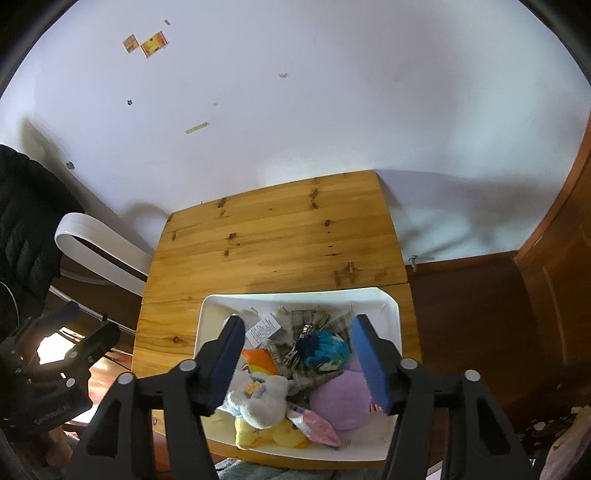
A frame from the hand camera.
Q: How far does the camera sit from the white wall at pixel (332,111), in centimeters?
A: 42.3
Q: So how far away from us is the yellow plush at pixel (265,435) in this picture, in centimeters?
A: 22.4
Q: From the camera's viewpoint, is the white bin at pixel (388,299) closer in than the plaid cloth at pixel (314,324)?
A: Yes
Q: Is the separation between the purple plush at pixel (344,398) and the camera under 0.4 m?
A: Yes
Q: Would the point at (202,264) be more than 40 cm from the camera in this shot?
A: Yes
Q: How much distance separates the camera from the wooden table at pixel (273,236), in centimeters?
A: 49.8
